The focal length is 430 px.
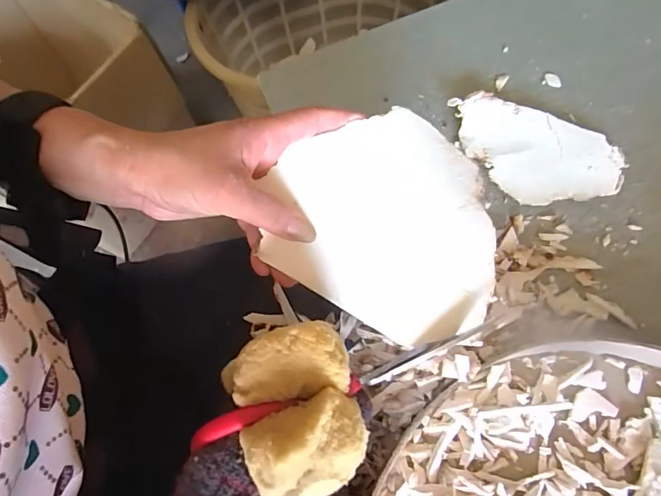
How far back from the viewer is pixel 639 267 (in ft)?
1.11

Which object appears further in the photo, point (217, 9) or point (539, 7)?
point (217, 9)

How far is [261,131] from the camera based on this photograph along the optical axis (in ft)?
0.84

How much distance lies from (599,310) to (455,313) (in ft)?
0.46

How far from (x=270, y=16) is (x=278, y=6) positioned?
0.104 feet

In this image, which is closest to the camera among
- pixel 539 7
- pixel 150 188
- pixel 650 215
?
pixel 150 188

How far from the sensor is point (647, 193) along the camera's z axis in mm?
365

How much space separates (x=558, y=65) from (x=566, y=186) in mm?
136

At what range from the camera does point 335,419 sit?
7.87 inches

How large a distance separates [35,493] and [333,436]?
0.13 metres

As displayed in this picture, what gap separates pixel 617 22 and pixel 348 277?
1.296 feet

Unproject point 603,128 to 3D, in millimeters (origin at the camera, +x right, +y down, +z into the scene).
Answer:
(245, -107, 390)

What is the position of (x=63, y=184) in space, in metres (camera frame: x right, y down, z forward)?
(-0.158, -0.037, 0.256)

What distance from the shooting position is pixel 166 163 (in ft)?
0.77

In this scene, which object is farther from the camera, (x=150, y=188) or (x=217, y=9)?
(x=217, y=9)

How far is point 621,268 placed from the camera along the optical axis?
340 millimetres

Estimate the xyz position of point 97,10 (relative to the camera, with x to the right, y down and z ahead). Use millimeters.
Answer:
(-504, -513, 937)

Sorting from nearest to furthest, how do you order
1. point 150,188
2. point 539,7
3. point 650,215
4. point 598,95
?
1. point 150,188
2. point 650,215
3. point 598,95
4. point 539,7

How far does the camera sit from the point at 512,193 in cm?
37.3

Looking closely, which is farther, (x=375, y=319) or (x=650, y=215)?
(x=650, y=215)

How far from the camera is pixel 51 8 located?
0.95 meters

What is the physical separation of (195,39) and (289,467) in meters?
0.90

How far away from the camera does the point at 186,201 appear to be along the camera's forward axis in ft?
0.79
